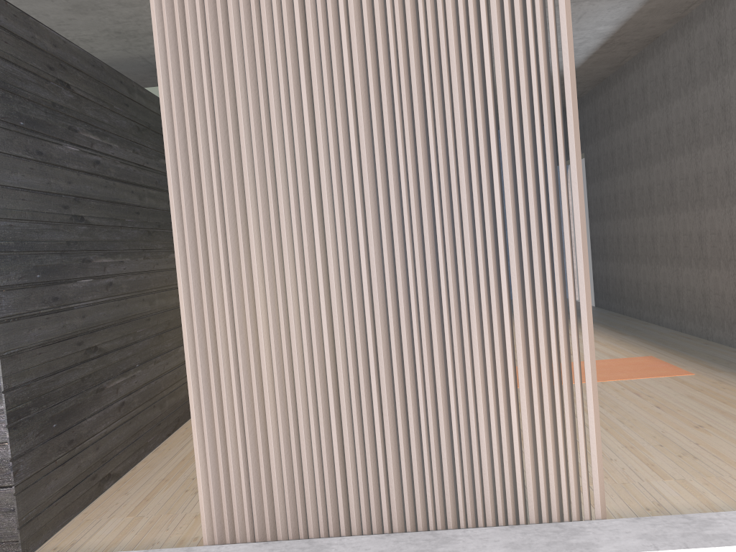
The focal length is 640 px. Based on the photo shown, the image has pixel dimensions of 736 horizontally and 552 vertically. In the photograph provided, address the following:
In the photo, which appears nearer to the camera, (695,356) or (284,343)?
(284,343)

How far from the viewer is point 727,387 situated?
3.90 metres

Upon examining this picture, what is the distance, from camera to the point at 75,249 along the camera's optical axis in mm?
2921

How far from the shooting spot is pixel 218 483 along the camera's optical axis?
5.87 feet

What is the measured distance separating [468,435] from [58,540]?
1.77 meters

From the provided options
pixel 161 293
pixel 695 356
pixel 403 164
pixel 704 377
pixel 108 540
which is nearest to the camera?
pixel 403 164

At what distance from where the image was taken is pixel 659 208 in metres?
6.24

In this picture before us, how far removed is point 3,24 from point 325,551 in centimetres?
231

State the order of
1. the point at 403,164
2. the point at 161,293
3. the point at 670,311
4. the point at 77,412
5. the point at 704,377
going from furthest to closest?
the point at 670,311 > the point at 704,377 > the point at 161,293 > the point at 77,412 > the point at 403,164

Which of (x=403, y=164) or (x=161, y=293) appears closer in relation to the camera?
(x=403, y=164)

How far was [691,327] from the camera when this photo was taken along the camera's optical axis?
5.78m

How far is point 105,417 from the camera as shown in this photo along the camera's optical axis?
10.1ft

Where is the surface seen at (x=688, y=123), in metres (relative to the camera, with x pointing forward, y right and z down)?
(5.51, 2.77, -1.31)

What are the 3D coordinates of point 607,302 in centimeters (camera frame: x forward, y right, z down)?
(802, 301, 33)

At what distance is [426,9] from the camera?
67.4 inches

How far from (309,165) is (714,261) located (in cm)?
465

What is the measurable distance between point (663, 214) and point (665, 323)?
1.08m

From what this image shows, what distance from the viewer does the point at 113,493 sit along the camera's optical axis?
9.76ft

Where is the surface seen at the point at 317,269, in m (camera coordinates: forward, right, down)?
(1.76, -0.14, -0.02)

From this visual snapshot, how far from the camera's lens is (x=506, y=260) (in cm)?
173

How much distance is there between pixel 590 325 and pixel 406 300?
50cm

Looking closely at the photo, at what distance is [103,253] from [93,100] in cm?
78

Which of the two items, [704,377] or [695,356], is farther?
[695,356]
